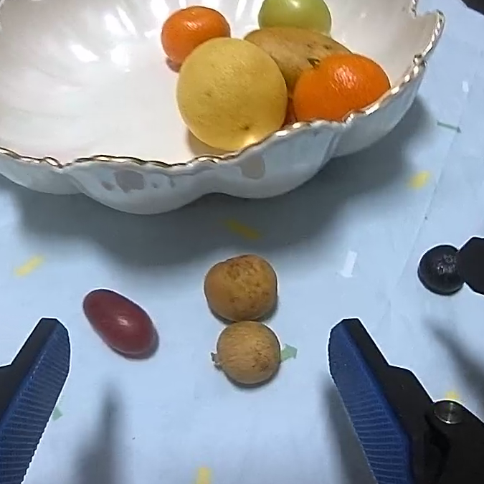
In top-left-origin pixel coordinates, would checking whether the y of the small round tan fruit at [245, 355] exceeds the y of the green fruit at [293, 5] return true? Answer in JSON. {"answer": "yes"}
If something struck the bowl at [66, 99] on its left as seen in the photo, would the bowl at [66, 99] move toward the middle or the edge of the frame? Answer in JSON. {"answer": "the middle"}
